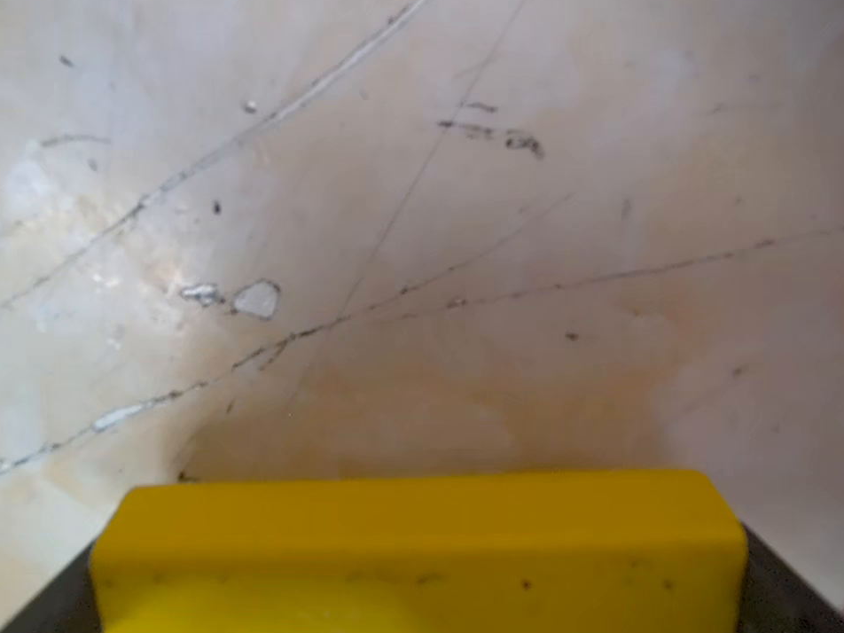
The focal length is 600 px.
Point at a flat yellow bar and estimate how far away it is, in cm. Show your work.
Location: (418, 630)
Edges: (99, 608), (740, 586)
Size in the image = sqrt((740 - 99)^2 + (608 - 586)^2) = 641 px
Physical size ≈ 8.9 cm
Distance = focal length * physical size / size in the image = 600 * 8.9 / 641 = 8.3 cm
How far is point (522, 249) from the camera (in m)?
0.094
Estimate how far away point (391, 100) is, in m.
0.088
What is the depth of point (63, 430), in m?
0.103
